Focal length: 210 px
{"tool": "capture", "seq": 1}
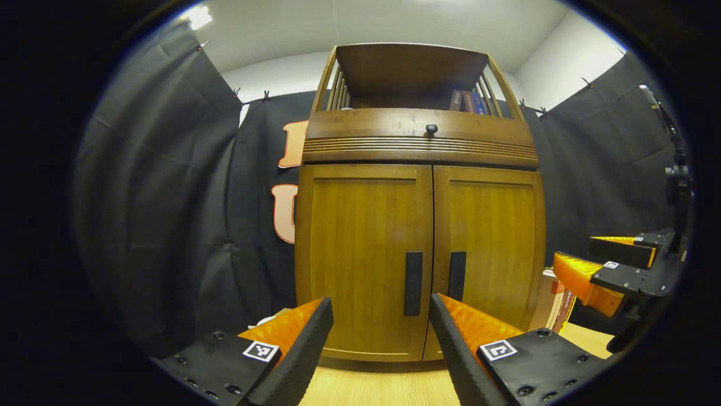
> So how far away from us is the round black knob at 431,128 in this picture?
387 mm
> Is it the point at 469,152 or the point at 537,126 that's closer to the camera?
the point at 469,152
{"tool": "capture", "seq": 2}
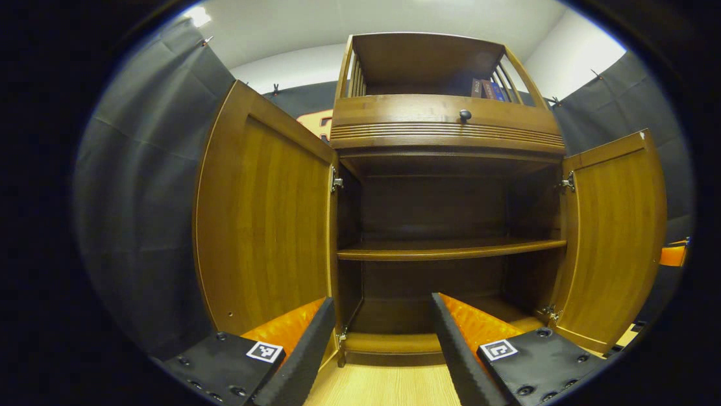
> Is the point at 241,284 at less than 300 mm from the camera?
yes
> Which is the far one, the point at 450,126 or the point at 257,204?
the point at 450,126
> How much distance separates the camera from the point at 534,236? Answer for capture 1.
331 mm
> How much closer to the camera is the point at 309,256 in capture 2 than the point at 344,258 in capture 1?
82 mm
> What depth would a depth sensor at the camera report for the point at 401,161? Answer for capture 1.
408 mm
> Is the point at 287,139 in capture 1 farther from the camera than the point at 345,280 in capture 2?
yes
